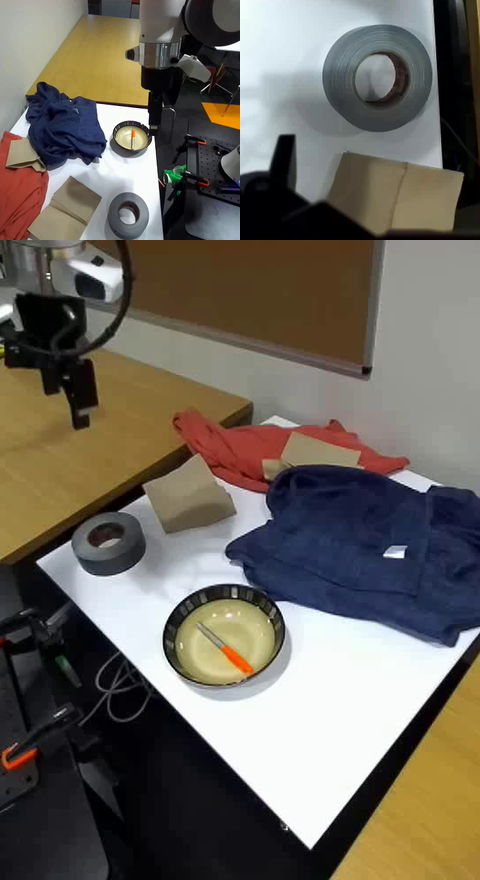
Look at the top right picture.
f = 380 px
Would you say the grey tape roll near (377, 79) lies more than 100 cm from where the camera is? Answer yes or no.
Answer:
no
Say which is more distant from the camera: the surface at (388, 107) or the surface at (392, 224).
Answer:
the surface at (392, 224)
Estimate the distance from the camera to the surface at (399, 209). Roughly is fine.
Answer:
62 cm
